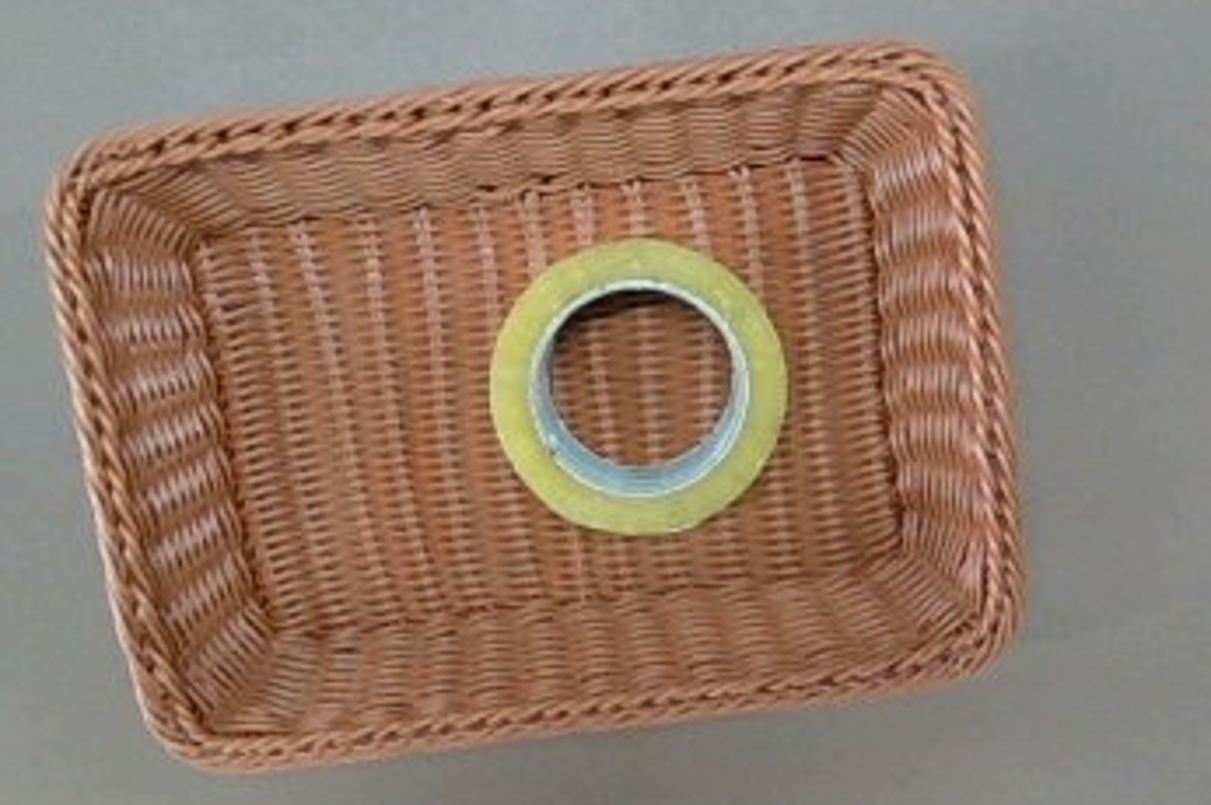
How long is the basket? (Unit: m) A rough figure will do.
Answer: Estimated 0.34 meters.
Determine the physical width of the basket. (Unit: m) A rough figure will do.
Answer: I'd estimate 0.24 meters.
